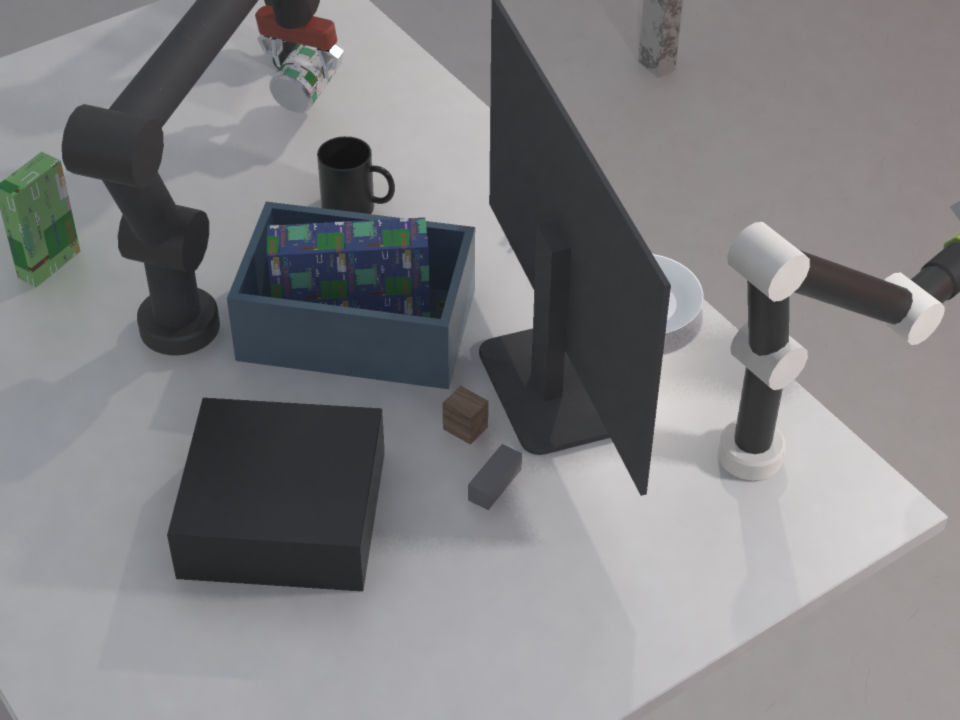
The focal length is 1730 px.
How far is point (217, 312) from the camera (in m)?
2.403
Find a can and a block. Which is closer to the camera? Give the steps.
Can: at (299, 80), depth ≈ 262.6 cm
Block: at (465, 415), depth ≈ 224.4 cm
Depths: 224.4 < 262.6
Answer: block
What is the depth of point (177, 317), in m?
2.364
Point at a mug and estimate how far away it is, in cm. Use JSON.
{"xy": [349, 176], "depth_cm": 251.5}
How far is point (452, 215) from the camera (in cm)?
259.5
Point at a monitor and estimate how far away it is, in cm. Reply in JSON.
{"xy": [569, 276], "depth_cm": 217.0}
